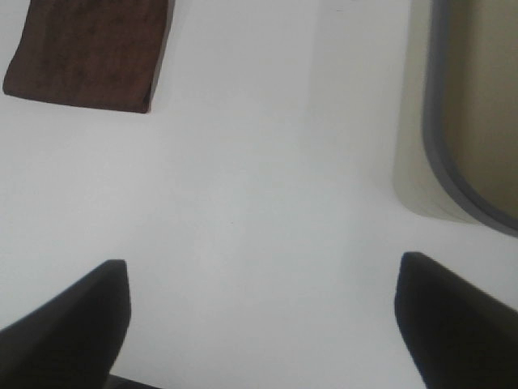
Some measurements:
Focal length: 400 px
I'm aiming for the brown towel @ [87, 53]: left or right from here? left
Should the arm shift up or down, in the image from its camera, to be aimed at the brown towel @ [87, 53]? up
